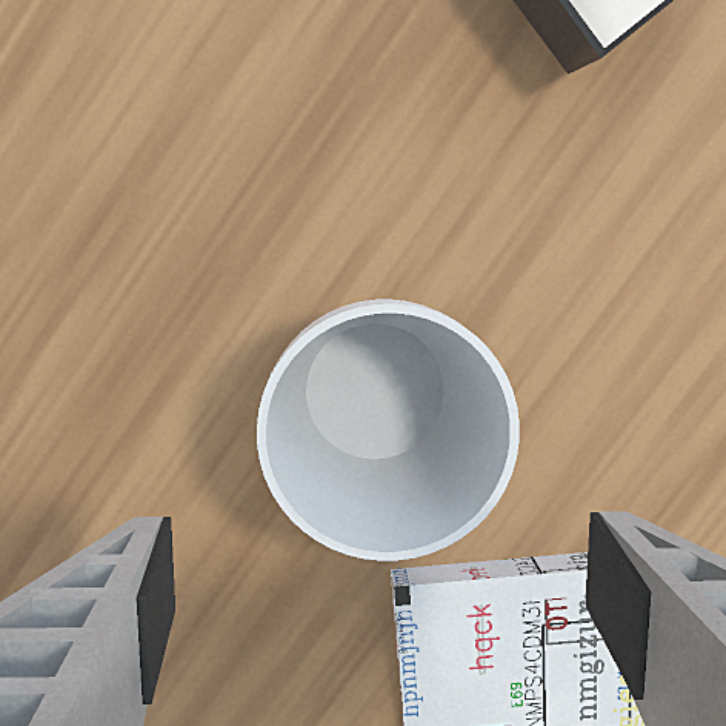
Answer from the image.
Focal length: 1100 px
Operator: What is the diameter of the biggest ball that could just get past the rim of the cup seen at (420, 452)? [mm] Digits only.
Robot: 44
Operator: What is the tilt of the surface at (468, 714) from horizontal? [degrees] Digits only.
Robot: 12
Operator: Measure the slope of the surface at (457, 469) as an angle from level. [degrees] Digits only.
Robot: 81
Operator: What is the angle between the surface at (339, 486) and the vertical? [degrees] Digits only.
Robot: 12
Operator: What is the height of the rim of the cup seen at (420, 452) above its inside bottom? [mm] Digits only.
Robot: 44
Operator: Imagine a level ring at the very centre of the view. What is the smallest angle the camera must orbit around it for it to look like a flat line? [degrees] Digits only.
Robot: 81
